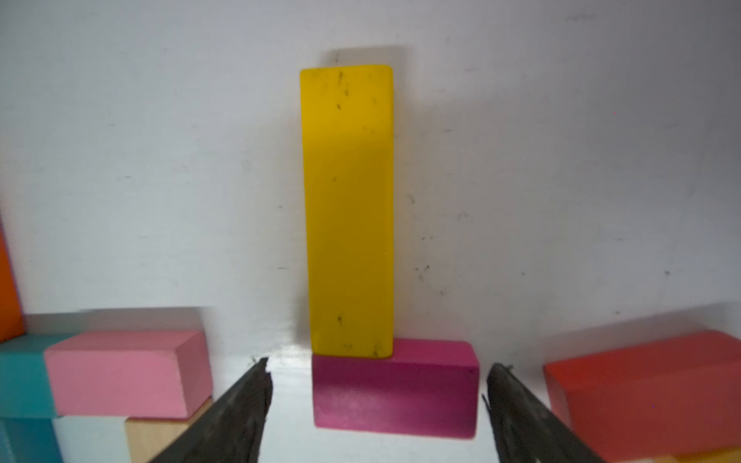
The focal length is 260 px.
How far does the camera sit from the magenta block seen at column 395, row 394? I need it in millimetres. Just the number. 96
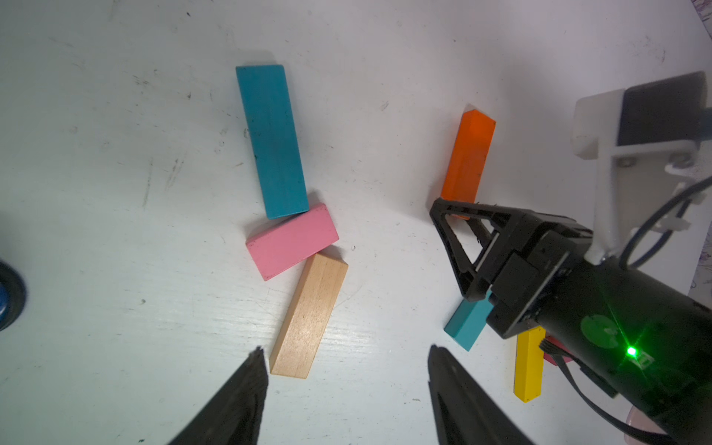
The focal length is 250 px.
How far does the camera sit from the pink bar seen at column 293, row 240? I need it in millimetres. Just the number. 173
